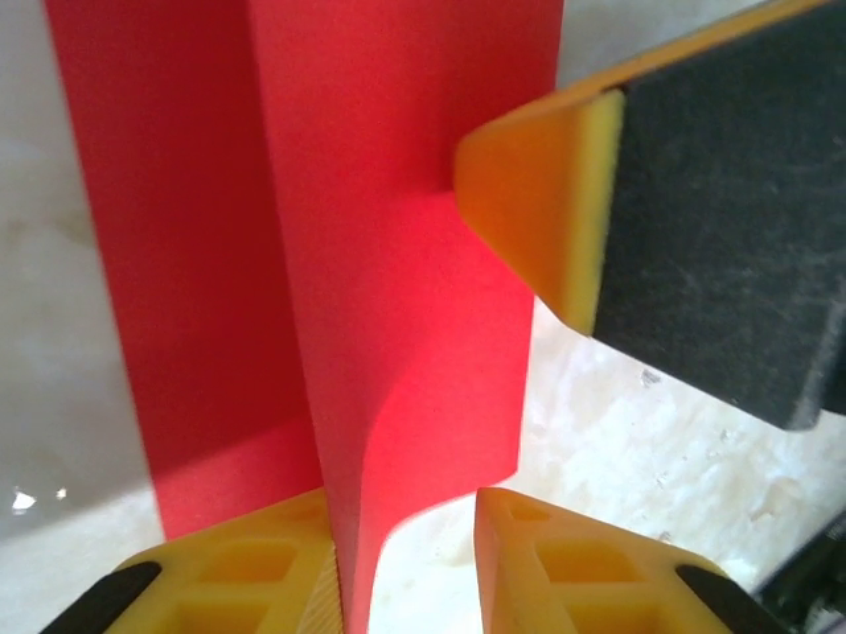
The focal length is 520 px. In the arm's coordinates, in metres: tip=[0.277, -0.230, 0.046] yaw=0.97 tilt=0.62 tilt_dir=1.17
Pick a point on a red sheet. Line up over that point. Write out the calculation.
Red sheet: at (413, 320)
Where the gripper would land: (336, 430)
Error right in the image ~ 0.021 m
Error up in the image ~ 0.023 m
Image right, in the arm's axes = (cos(yaw), sin(yaw)) = (cos(0.97), sin(0.97)) = (0.565, 0.825)
Image up, in the arm's axes = (-sin(yaw), cos(yaw)) = (-0.825, 0.565)
Move = error right * image right + error up * image up = 0.021 * (0.565, 0.825) + 0.023 * (-0.825, 0.565) = (-0.007, 0.030) m
Target = tip + move = (0.277, -0.230) + (-0.007, 0.030) = (0.270, -0.200) m
Distance to move = sqrt((-0.007)**2 + 0.030**2) = 0.031 m
Lined up before moving (within 0.02 m)? 0.031 >= 0.02, so no
